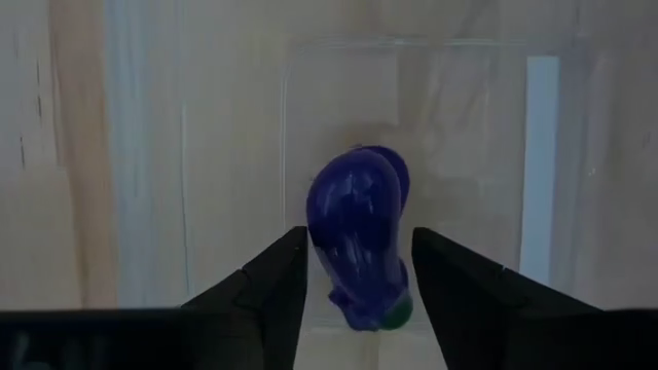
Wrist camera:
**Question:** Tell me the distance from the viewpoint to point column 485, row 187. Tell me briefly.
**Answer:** Estimated at 13.2 centimeters.

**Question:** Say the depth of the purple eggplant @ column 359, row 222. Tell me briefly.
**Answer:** It's about 10.1 centimeters away.

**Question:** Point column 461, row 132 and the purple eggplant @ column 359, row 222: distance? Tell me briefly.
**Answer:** Close to 6.2 centimeters.

